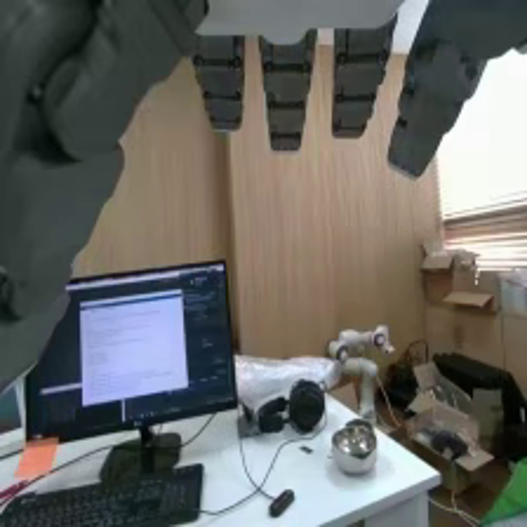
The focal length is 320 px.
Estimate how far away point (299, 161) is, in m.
2.705
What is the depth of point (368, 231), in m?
2.995
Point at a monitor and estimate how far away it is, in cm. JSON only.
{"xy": [144, 349], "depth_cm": 88.2}
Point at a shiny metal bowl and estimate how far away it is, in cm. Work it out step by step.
Location: (354, 445)
Endpoints: (332, 447), (375, 447)
Size in pixels = 375 - 332 = 43 px
Real size ~ 10.0 cm
Distance from the camera = focal length * real size / size in pixels = 320 * 10.0 / 43 = 74.4 cm
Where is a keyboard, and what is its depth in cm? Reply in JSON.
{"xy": [175, 497], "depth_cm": 70.6}
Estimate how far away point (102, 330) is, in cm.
86.7
